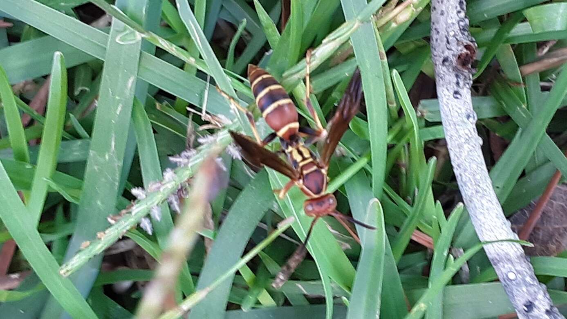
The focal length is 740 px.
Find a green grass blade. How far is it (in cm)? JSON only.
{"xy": [106, 144], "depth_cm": 8.8}
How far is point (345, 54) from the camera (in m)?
0.093
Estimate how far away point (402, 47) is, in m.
0.097
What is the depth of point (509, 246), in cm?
8.5
